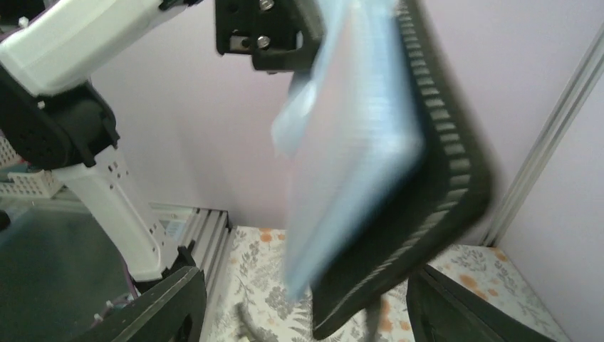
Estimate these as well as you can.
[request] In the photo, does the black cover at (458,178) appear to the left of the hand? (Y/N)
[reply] N
